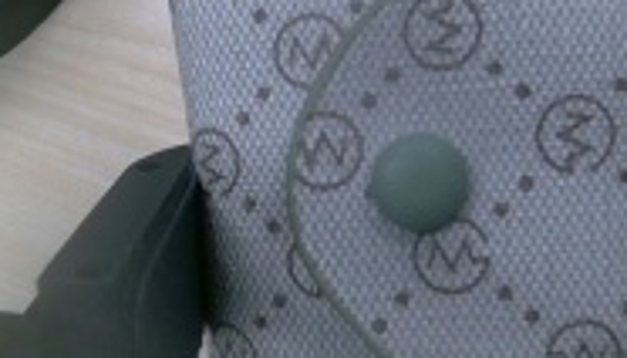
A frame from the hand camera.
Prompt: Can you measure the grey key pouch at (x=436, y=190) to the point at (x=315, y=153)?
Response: The segment joining the grey key pouch at (x=436, y=190) and the point at (x=315, y=153) has a length of 0.013 metres.

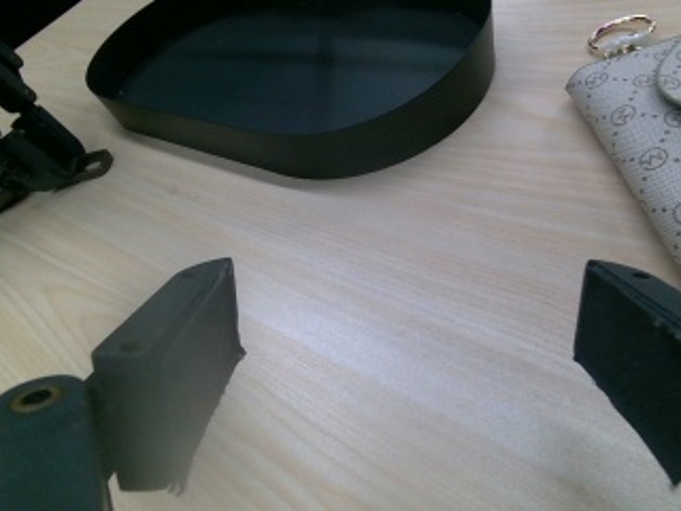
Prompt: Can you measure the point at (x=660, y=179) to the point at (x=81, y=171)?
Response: The segment joining the point at (x=660, y=179) and the point at (x=81, y=171) has a length of 0.314 metres.

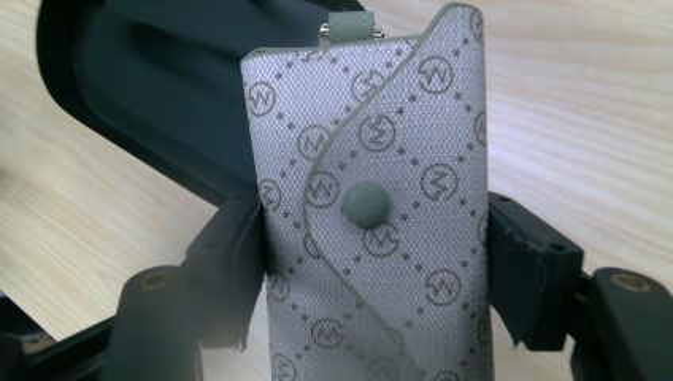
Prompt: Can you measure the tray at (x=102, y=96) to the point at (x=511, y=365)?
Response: The segment joining the tray at (x=102, y=96) and the point at (x=511, y=365) has a length of 0.355 metres.

